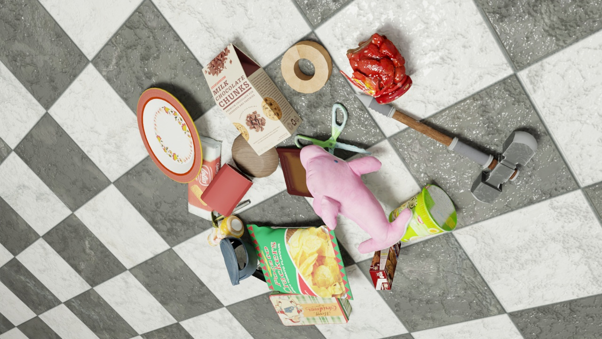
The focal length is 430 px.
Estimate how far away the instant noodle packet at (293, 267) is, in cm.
104.3
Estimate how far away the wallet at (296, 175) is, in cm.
94.4
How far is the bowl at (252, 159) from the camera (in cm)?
97.2
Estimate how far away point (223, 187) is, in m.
0.960
